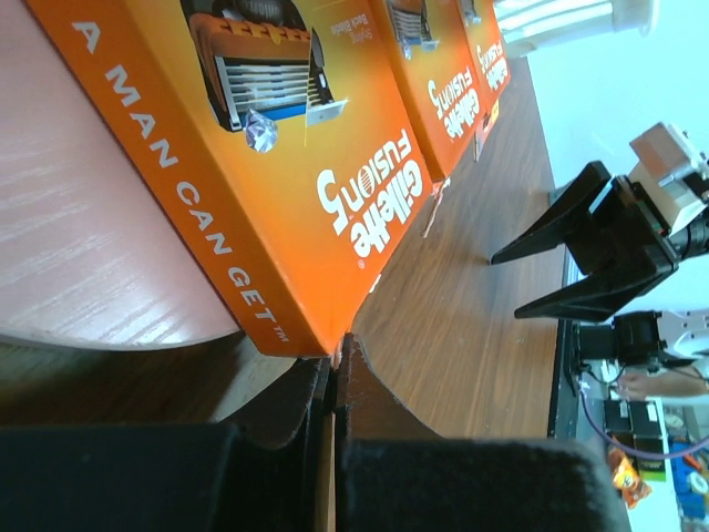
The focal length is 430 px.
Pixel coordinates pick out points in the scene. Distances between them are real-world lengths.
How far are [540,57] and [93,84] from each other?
0.88 meters

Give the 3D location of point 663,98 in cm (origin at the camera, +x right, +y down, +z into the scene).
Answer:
(53.2, -30.3, 75.3)

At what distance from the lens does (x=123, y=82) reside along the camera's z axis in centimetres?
8.2

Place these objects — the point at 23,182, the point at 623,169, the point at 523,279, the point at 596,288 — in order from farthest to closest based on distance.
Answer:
the point at 623,169, the point at 523,279, the point at 596,288, the point at 23,182

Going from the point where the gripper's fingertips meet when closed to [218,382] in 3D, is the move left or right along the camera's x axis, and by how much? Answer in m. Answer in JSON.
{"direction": "left", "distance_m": 0.039}

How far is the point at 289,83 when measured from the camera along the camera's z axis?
0.11 meters

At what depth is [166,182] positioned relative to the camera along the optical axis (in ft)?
0.30

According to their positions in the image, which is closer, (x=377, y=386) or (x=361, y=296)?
(x=377, y=386)

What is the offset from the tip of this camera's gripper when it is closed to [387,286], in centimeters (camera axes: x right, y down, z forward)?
(2.3, -1.5, 9.6)

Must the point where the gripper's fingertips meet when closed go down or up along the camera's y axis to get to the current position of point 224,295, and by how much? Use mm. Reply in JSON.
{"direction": "up", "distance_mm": 18}

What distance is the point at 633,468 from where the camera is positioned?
95.4 centimetres

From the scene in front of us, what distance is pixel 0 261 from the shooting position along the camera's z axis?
73mm

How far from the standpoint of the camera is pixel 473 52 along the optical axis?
25.9 cm

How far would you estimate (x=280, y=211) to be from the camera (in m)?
0.10

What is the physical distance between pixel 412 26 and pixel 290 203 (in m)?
0.12

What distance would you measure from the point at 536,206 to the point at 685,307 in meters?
0.54

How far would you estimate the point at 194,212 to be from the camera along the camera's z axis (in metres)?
0.10

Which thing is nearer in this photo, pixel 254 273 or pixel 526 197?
pixel 254 273

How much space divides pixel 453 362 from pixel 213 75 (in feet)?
0.88

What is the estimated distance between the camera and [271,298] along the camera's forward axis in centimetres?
10.6

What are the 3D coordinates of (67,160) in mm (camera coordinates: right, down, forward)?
(-56, -21, 82)

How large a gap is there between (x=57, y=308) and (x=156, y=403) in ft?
0.18

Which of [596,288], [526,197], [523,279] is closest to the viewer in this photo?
[596,288]

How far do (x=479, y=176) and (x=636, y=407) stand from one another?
2.951 feet

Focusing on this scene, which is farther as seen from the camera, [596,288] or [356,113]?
[596,288]

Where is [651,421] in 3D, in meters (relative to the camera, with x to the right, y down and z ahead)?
(0.660, 0.346, 0.971)

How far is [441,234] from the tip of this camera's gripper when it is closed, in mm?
191
